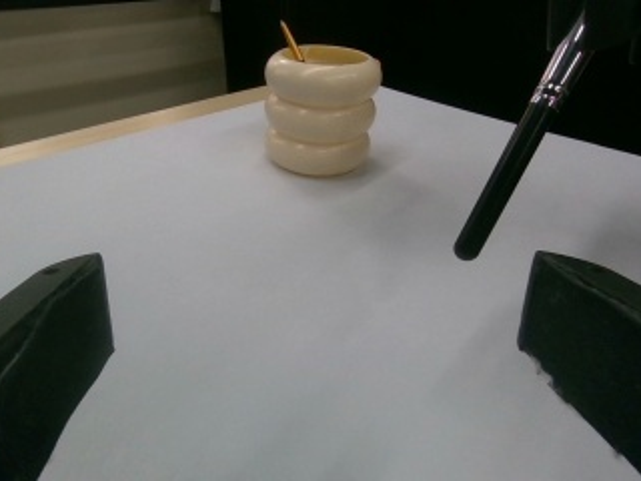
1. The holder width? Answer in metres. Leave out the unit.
0.095
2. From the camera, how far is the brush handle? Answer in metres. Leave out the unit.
0.186
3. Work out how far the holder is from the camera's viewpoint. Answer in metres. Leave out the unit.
0.367
